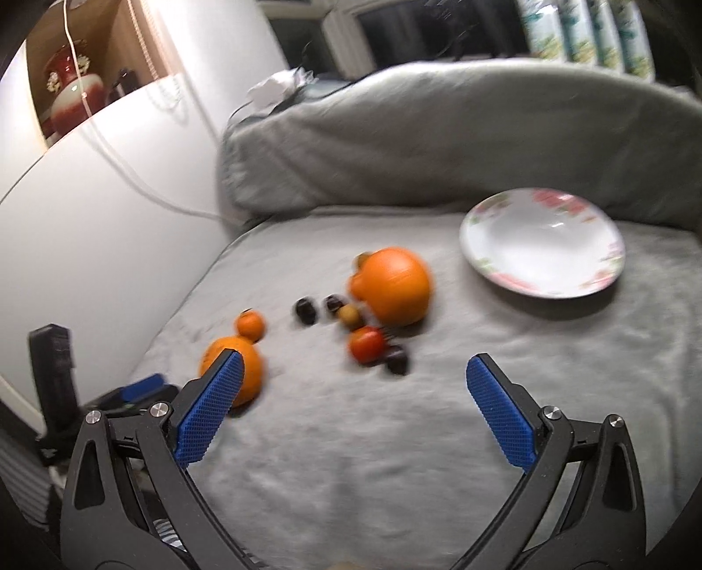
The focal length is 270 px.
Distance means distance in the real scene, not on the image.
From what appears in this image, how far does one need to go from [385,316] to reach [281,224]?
342 mm

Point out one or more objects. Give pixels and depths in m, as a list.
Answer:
- large orange [390,285]: 0.213 m
- plate [543,242]: 0.241 m
- tomato [366,344]: 0.214 m

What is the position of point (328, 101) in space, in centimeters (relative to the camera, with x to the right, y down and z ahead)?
(-3.3, -23.2, 30.3)

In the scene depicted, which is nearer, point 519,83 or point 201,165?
point 519,83

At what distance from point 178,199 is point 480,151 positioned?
19.24 inches

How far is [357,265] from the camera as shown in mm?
302

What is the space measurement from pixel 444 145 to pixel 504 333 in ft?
0.705

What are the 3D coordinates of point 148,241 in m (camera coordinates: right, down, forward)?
(-0.352, -0.061, 0.362)

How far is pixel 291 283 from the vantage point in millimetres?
344

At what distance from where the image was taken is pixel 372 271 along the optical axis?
9.00 inches

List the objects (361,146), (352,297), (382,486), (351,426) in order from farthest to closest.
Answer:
(361,146), (352,297), (351,426), (382,486)

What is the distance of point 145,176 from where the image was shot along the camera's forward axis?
33.9cm

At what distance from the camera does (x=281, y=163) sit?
16.67 inches

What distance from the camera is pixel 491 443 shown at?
0.136 meters

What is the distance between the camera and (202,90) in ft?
1.255

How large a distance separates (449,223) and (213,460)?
377mm

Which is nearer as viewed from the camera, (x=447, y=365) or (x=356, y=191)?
(x=447, y=365)

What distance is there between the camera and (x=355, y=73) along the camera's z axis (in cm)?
84.7
